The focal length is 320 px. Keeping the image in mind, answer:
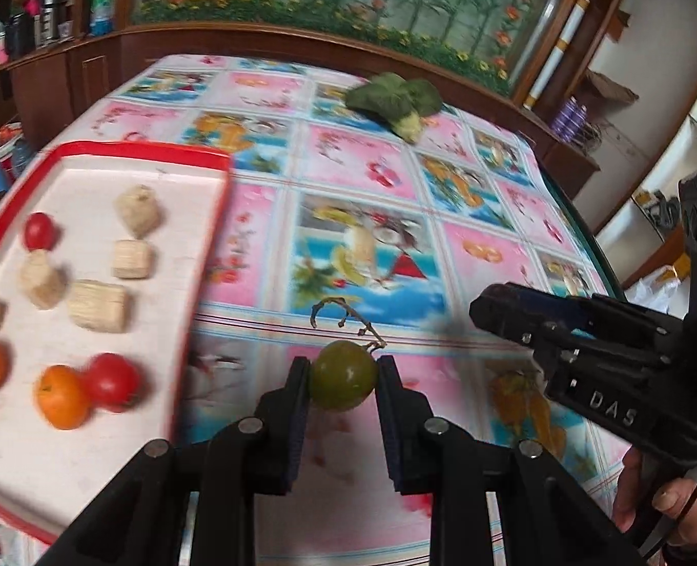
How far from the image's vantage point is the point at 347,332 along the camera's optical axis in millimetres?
202

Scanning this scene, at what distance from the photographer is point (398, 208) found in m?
0.30

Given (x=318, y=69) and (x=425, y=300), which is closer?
(x=425, y=300)

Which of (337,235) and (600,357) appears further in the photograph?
(337,235)

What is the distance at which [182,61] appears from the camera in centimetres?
39.6

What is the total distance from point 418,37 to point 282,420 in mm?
1395

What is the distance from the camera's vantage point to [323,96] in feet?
1.38

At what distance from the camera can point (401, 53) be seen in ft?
3.27

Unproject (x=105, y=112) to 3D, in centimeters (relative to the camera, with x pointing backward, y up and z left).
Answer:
(-26.4, 21.7, 30.6)

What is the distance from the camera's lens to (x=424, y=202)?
12.47 inches

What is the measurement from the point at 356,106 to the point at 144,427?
449 mm

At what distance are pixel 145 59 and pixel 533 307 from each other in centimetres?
145.1

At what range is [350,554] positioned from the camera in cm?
11.9

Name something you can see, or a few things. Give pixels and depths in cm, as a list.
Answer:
- red tray (90,148): 19.7 cm
- green tomato (343,381): 10.6 cm

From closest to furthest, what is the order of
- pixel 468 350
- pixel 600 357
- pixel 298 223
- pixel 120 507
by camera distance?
pixel 120 507 < pixel 600 357 < pixel 468 350 < pixel 298 223

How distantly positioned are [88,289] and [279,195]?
173mm

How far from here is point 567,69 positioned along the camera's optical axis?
99.0 cm

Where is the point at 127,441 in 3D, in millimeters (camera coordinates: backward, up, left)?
(-118, -82, 114)
